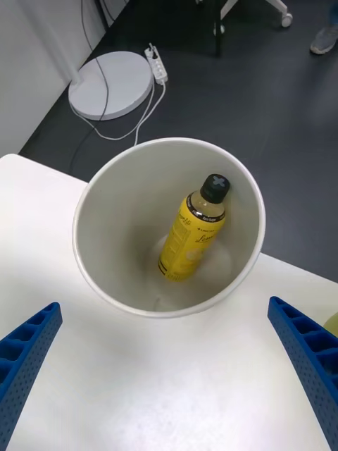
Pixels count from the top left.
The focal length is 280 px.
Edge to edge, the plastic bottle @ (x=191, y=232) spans fifty-nine millimetres.
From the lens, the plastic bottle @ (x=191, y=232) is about three hundred sixty-four millimetres away.
